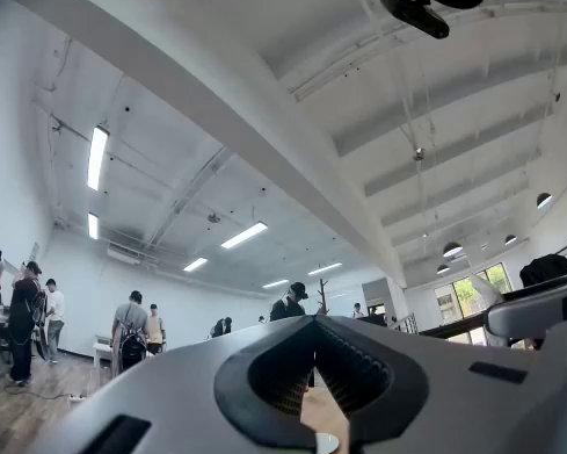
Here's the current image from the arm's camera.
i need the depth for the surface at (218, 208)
392 centimetres or so.
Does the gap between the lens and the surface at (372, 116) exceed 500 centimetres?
No.
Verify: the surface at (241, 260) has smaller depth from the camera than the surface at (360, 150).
No.
